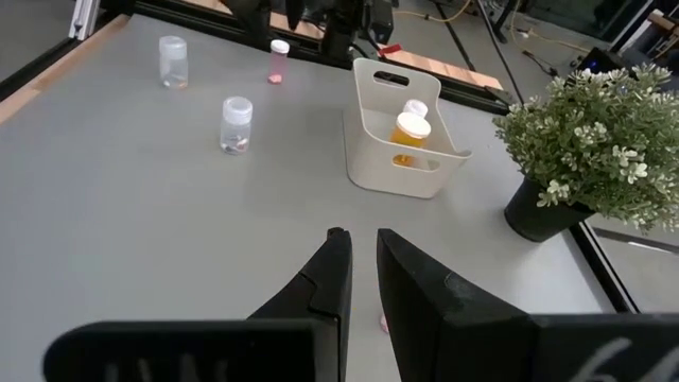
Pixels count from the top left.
Query: I need to know which is nearer the camera, the spot at (299, 162) or the spot at (154, 55).
Result: The spot at (299, 162)
Query: I need to know which is nearer the camera, the spot at (410, 167) or the spot at (474, 24).
Result: The spot at (410, 167)
Query: I need to know which is nearer the camera, the spot at (35, 71) or the spot at (638, 156).
Result: The spot at (638, 156)
